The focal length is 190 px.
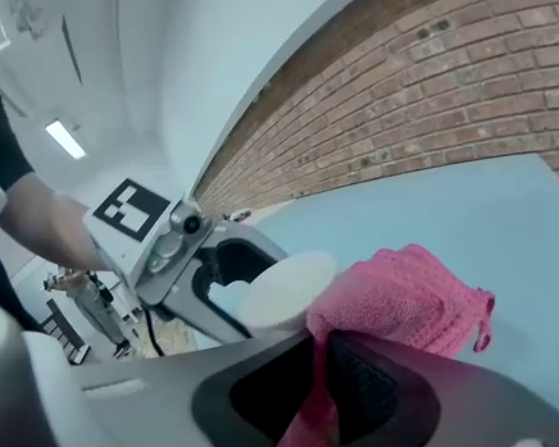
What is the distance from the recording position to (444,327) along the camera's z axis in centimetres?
7.1

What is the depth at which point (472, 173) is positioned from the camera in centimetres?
33.2

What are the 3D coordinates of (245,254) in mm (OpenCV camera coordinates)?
(-35, 31, 202)

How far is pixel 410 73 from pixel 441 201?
48.0 centimetres

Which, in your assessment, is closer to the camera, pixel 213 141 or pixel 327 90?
pixel 327 90

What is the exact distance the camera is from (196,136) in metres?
1.88

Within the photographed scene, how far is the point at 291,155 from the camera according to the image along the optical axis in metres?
1.11

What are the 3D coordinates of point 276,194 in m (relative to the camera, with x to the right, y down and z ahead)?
(-0.026, -0.218, 1.445)

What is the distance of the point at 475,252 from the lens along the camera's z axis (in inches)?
5.82

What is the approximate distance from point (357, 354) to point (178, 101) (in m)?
2.57

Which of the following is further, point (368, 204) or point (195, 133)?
point (195, 133)

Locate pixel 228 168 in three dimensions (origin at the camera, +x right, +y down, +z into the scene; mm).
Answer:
(-507, -541, 1925)

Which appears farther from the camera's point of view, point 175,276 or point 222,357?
point 175,276

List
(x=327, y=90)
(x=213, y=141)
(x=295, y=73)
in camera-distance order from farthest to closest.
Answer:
(x=213, y=141), (x=295, y=73), (x=327, y=90)

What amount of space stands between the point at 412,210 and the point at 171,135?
11.237ft

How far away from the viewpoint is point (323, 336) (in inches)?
3.64

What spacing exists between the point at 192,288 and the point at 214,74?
145.4cm

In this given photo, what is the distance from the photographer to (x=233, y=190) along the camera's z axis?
2.10m

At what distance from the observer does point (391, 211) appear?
0.37 meters

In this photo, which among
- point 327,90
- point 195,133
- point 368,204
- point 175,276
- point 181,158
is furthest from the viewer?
point 181,158

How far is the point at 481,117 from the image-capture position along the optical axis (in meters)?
0.34

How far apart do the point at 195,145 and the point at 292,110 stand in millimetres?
1479

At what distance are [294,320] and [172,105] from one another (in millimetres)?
2861
